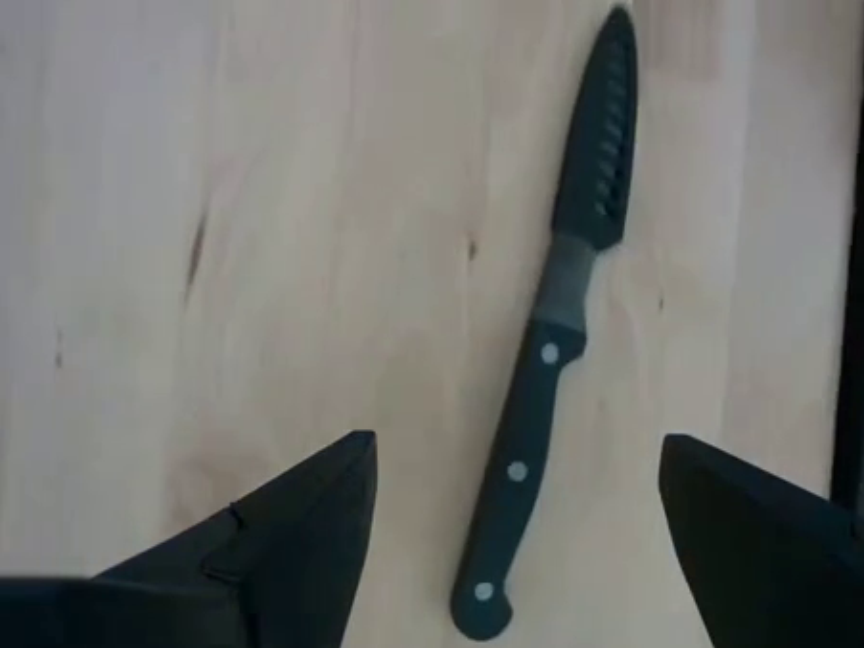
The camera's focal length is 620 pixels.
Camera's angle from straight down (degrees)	7
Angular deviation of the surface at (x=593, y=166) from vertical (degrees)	83
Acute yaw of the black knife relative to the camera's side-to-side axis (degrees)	76
